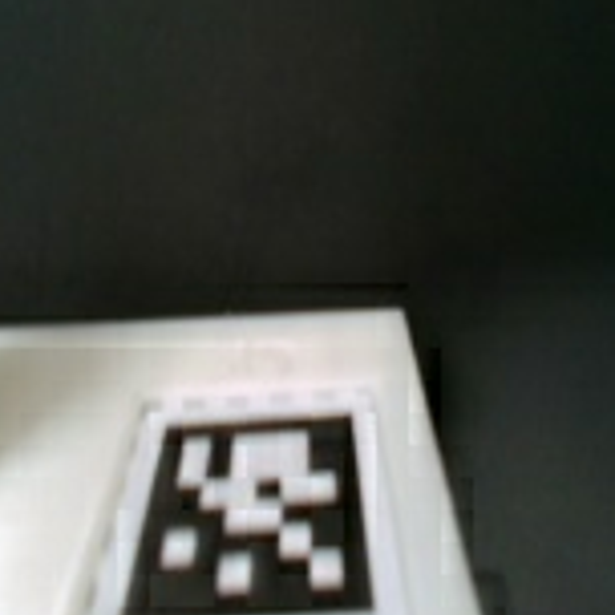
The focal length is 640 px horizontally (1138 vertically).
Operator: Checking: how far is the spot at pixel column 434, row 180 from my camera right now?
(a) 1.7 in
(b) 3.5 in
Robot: b
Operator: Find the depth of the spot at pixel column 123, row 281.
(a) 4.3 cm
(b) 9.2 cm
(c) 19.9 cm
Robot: b
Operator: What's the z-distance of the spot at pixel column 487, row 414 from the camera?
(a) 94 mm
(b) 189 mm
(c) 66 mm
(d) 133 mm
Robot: a
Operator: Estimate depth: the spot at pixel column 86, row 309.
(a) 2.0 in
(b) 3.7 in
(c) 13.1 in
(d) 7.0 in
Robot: b
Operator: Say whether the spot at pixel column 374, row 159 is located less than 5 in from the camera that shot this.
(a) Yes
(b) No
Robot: a
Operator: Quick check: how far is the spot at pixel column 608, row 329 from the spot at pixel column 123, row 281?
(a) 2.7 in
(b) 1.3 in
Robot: a
